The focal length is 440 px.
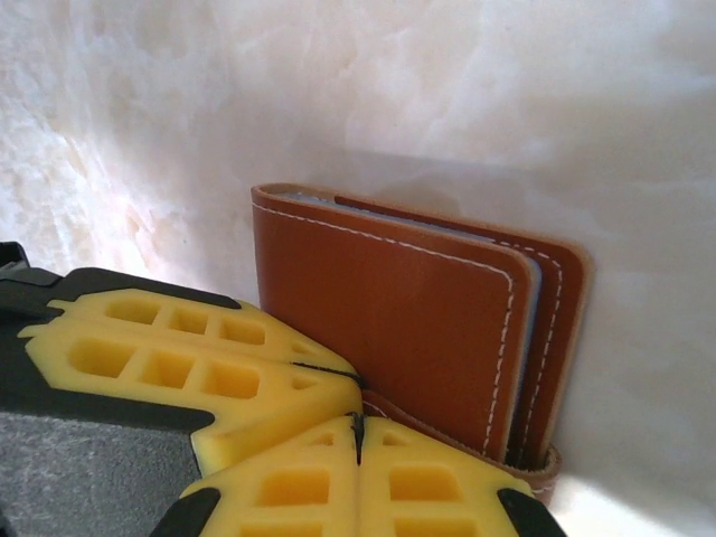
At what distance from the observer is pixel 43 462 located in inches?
2.54

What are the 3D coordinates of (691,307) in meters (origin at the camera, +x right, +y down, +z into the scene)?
(0.051, 0.005, 0.066)

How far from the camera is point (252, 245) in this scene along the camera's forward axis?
0.140 m

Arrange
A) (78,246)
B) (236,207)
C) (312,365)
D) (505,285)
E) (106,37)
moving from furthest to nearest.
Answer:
(78,246) > (106,37) > (236,207) > (312,365) > (505,285)

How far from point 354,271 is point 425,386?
1.07 inches

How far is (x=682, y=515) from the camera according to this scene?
2.97 inches

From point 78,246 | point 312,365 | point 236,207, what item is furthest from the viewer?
point 78,246

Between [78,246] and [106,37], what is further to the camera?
[78,246]

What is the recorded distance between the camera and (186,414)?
72 mm

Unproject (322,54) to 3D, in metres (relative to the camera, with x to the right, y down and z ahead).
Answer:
(-0.008, -0.050, 0.100)

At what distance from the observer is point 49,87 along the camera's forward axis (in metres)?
0.226

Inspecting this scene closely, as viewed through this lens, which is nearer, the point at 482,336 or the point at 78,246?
the point at 482,336

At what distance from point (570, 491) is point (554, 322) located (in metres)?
0.040

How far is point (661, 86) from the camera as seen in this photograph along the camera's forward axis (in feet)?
0.202

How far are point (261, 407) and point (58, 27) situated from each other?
0.703 feet

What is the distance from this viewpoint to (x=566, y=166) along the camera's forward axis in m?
0.073

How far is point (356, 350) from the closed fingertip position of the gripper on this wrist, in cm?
1.9

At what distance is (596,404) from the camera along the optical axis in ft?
0.263

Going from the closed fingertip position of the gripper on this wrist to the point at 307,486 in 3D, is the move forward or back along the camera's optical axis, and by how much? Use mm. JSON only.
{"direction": "back", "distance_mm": 22}

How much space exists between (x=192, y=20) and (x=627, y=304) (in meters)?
0.136

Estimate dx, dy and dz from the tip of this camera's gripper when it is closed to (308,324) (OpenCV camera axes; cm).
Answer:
(-1.3, -2.3, 1.3)

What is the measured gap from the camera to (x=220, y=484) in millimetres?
64

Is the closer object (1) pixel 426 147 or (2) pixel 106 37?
(1) pixel 426 147

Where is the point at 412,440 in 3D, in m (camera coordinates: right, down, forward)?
(0.010, 0.030, 0.078)

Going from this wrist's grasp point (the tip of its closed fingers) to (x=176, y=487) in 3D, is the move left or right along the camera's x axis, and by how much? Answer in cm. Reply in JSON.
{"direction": "left", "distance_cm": 3.0}

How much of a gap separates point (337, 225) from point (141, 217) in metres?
0.136

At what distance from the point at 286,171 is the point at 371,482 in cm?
8.3
